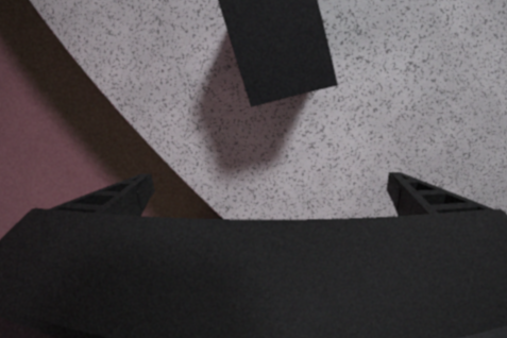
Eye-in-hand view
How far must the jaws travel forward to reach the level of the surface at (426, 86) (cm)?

10.4 cm.

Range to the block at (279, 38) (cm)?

14.7 cm.

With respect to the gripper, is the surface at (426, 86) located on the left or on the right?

Right.

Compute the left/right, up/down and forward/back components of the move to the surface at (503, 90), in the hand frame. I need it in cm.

Right: 19.0 cm, then up: 2.7 cm, then forward: 10.3 cm.

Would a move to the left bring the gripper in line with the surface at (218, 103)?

Yes.

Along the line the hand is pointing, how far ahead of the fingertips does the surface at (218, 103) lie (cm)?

10.7 cm.

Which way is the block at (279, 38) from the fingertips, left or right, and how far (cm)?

Right: 0.5 cm.

